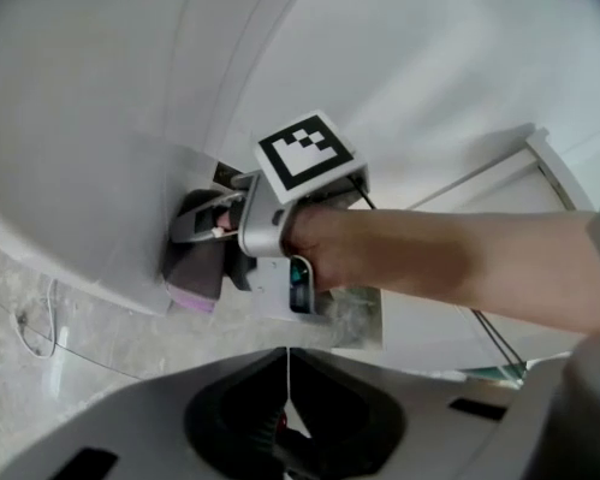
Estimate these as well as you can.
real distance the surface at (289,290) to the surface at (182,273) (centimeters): 12.0
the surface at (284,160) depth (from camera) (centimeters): 11.8
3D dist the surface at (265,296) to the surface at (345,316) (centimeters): 61.5
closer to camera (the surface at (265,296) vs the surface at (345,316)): surface at (265,296)
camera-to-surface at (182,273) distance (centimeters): 16.4
